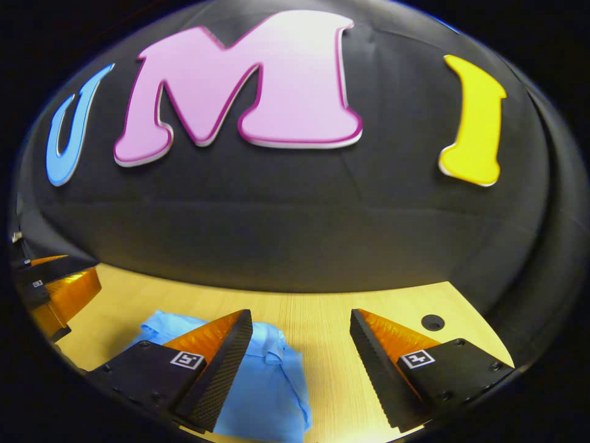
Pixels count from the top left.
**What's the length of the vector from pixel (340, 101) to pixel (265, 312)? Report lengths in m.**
Approx. 0.400 metres.

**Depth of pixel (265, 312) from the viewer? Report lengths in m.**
Approx. 0.332 metres.

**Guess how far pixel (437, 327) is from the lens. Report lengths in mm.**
Approx. 244 millimetres.

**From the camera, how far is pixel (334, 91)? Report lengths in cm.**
Approx. 18.4 centimetres.

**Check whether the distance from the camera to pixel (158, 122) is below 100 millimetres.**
Nope.

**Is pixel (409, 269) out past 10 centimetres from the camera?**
Yep.

